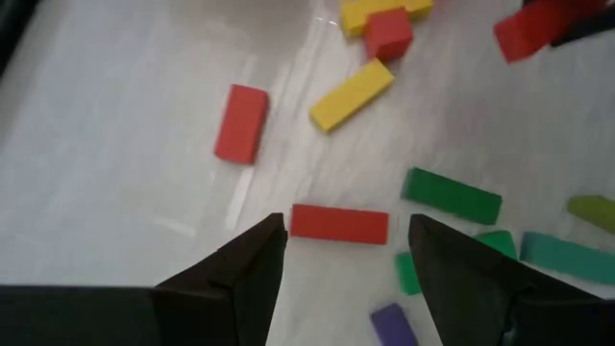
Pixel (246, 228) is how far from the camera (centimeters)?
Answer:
25 cm
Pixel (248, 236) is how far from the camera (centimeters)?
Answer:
9 cm
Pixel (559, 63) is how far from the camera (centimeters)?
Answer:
27 cm
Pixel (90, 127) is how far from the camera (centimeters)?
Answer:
26 cm
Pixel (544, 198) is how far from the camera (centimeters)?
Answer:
26 cm
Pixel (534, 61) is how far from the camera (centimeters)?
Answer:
27 cm
